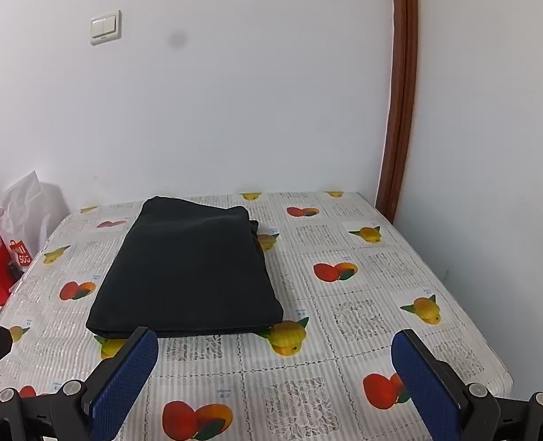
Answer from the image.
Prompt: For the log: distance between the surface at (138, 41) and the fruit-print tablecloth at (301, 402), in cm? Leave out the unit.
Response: 82

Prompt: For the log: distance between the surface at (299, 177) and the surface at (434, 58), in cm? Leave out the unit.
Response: 55

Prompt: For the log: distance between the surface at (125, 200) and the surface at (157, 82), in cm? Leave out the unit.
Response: 37

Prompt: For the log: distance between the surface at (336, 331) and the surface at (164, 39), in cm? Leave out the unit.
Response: 74

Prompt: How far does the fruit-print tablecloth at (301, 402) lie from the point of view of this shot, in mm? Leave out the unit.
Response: 283

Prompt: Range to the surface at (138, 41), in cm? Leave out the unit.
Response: 53

